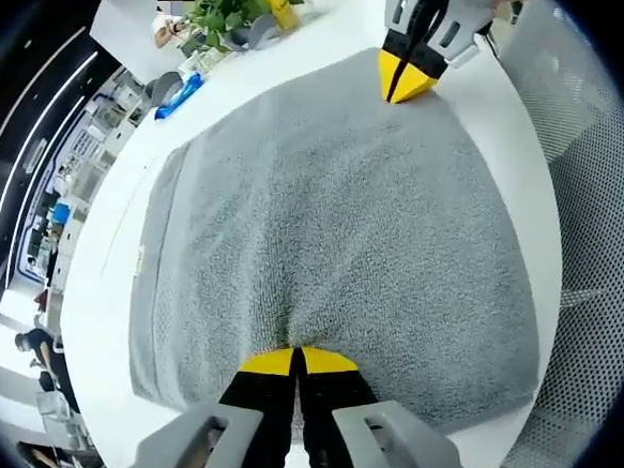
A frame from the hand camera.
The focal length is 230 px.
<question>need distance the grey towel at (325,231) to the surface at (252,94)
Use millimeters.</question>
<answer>~266 mm</answer>
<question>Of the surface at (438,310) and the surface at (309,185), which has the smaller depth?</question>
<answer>The surface at (438,310) is in front.</answer>
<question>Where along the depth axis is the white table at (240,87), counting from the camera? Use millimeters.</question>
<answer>316 mm from the camera.</answer>
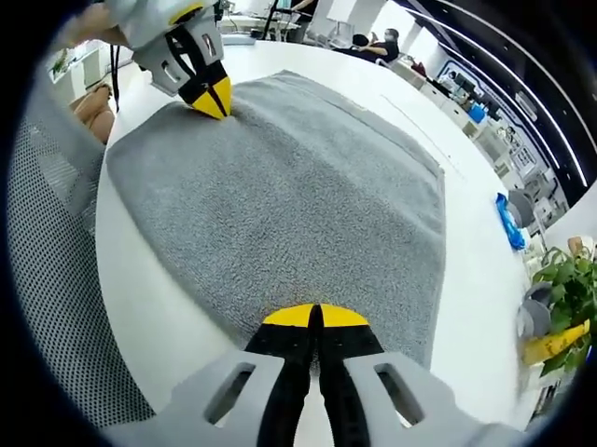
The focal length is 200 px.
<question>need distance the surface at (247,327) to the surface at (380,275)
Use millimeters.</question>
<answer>~102 mm</answer>
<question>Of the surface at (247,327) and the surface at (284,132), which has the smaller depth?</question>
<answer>The surface at (247,327) is in front.</answer>
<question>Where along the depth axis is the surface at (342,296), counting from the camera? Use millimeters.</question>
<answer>124 mm from the camera.</answer>
